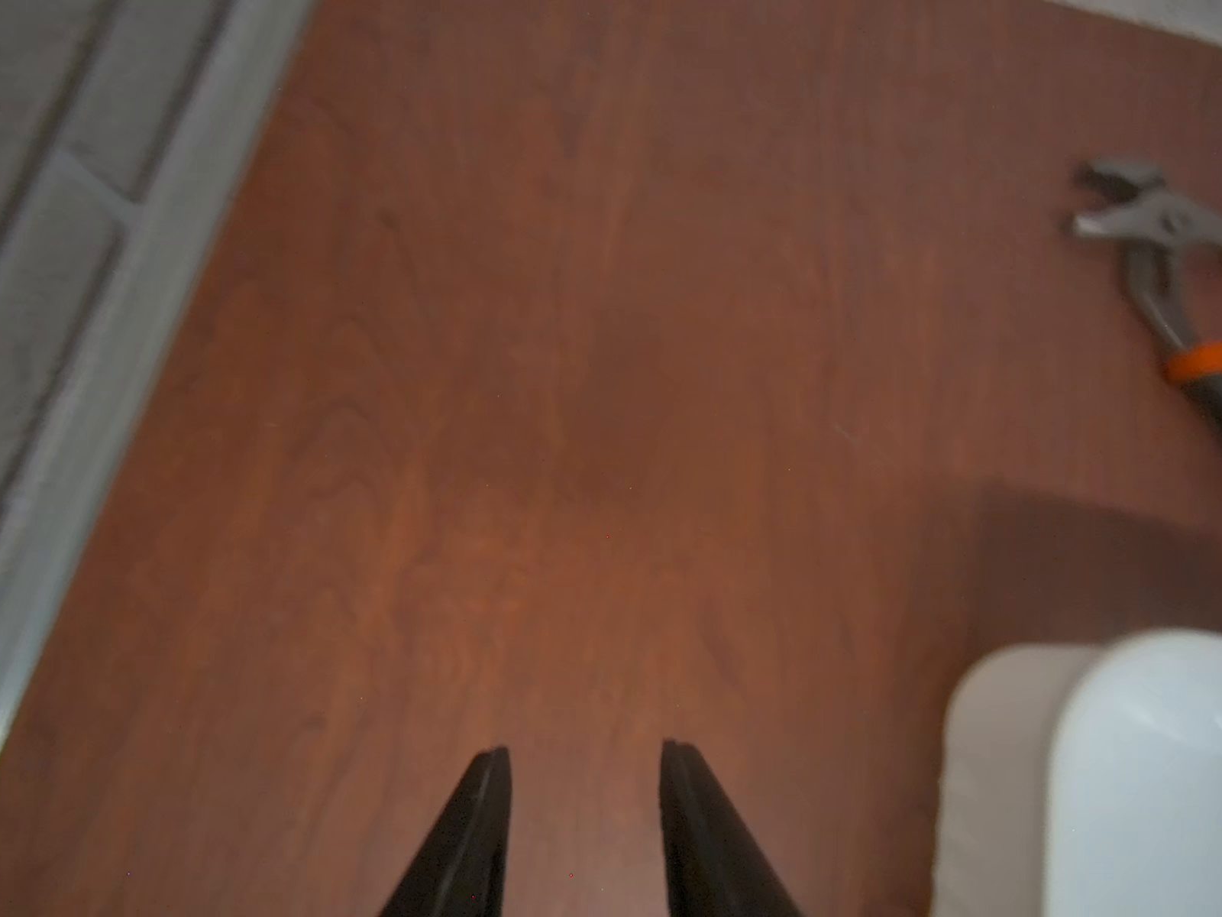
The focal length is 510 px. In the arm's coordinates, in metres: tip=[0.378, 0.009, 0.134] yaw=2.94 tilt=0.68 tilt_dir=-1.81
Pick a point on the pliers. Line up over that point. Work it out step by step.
Pliers: pixel (1158, 221)
Going straight down, the gripper lands at: (585, 656)
Offset right in the picture ≈ 0.281 m
Offset up in the picture ≈ 0.188 m
Picture right, in the arm's axes = (cos(yaw), sin(yaw)) = (cos(2.94), sin(2.94)) = (-0.980, 0.200)
Picture up, in the arm's axes = (-sin(yaw), cos(yaw)) = (-0.200, -0.980)
Move = offset right × picture right + offset up × picture up = 0.281 × (-0.980, 0.200) + 0.188 × (-0.200, -0.980) = (-0.313, -0.128) m
Goal = tip + move = (0.378, 0.009) + (-0.313, -0.128) = (0.065, -0.119) m
Distance to move = √((-0.313)² + (-0.128)²) = 0.338 m
Already lined up (within 0.02 m)? 0.338 ≥ 0.02, so no
